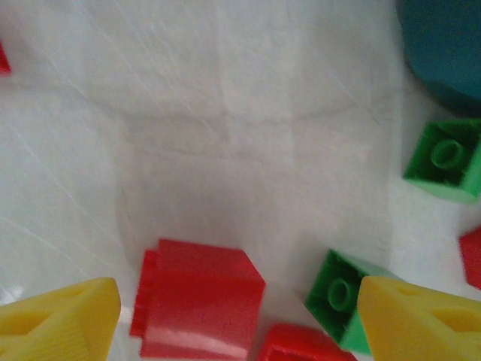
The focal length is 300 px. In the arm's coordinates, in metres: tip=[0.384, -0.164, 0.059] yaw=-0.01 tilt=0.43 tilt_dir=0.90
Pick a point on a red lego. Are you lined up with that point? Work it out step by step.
Red lego: at (199, 298)
Where the gripper would land: (231, 280)
Offset right in the image ≈ -0.011 m
Offset up in the image ≈ -0.005 m
Image right, in the arm's axes = (cos(yaw), sin(yaw)) = (cos(-0.01), sin(-0.01)) = (1.000, -0.010)
Image up, in the arm's axes = (-sin(yaw), cos(yaw)) = (0.010, 1.000)
Move = offset right * image right + offset up * image up = -0.011 * (1.000, -0.010) + (-0.005) * (0.010, 1.000) = (-0.011, -0.005) m
Goal = tip + move = (0.384, -0.164) + (-0.011, -0.005) = (0.373, -0.169) m
Distance to move = sqrt((-0.011)^2 + (-0.005)^2) = 0.012 m
Lined up (within 0.02 m)? 0.012 < 0.02, so yes
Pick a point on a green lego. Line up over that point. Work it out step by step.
Green lego: at (445, 165)
Where the gripper would land: (231, 280)
Offset right in the image ≈ 0.102 m
Offset up in the image ≈ 0.037 m
Image right, in the arm's axes = (cos(yaw), sin(yaw)) = (cos(-0.01), sin(-0.01)) = (1.000, -0.010)
Image up, in the arm's axes = (-sin(yaw), cos(yaw)) = (0.010, 1.000)
Move = offset right * image right + offset up * image up = 0.102 * (1.000, -0.010) + 0.037 * (0.010, 1.000) = (0.102, 0.036) m
Goal = tip + move = (0.384, -0.164) + (0.102, 0.036) = (0.486, -0.128) m
Distance to move = sqrt(0.102^2 + 0.036^2) = 0.108 m
Lined up before the move (within 0.02 m)? 0.108 >= 0.02, so no
